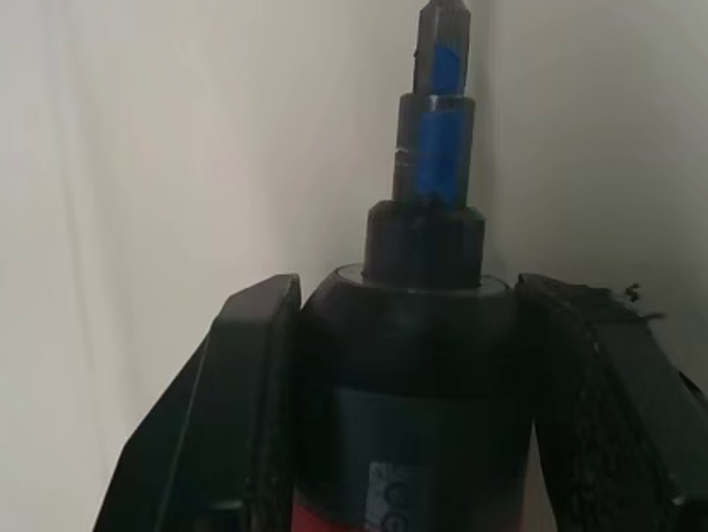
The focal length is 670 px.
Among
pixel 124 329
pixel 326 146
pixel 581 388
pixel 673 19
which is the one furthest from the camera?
pixel 124 329

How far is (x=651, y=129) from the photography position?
0.102 metres

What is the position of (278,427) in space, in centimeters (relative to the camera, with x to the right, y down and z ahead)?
(-0.8, 1.8, 7.4)

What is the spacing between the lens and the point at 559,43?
4.21 inches

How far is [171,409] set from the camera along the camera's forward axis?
0.228 feet

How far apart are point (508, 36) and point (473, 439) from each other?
0.219 ft

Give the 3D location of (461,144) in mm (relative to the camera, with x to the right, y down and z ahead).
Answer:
(15, -17, 92)

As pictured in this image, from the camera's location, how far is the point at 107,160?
6.96 inches

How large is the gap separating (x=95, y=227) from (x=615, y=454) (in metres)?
0.152

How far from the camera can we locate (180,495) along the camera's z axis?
0.062 metres

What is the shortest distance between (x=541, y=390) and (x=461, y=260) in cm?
2.1

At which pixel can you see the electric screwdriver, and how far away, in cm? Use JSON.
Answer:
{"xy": [407, 473], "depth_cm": 8.1}

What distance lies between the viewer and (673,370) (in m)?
0.071

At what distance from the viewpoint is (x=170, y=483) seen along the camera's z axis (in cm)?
6.3

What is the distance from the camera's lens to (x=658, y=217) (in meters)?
0.101

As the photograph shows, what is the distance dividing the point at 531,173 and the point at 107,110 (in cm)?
11.9

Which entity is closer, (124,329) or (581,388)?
(581,388)
